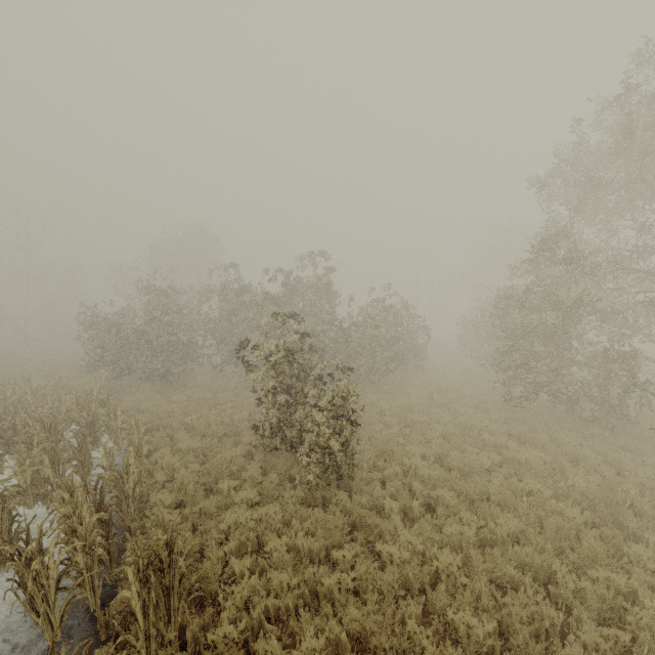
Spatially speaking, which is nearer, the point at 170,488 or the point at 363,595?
the point at 363,595

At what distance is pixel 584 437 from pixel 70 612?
14948 millimetres

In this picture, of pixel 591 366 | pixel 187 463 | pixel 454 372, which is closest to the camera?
pixel 187 463

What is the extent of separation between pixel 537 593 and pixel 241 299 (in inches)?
687

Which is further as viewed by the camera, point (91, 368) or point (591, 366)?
point (91, 368)

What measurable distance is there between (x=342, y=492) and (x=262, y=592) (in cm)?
290

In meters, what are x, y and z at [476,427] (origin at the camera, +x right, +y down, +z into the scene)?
(5.61, 3.76, 12.34)

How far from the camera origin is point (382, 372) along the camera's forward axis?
17422mm

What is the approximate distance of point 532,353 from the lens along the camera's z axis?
42.5ft

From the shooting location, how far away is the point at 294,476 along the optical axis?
878cm

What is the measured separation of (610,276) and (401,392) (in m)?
8.81

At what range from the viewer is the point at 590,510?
7758 mm

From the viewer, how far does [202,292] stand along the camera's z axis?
66.7 feet

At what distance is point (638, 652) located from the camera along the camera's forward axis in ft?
14.5

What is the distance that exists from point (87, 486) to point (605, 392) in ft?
51.8

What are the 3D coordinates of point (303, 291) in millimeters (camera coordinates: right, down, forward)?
(-1339, -2023, 18234)

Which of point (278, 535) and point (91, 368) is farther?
point (91, 368)

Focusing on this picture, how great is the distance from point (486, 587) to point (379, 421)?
8.31 meters

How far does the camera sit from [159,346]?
787 inches

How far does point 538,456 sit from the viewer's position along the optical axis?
9.56 m

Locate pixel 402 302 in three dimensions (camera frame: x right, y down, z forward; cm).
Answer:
(417, -139, 1816)

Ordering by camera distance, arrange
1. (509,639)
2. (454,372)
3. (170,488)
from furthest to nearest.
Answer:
(454,372), (170,488), (509,639)

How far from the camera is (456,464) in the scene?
9289 millimetres
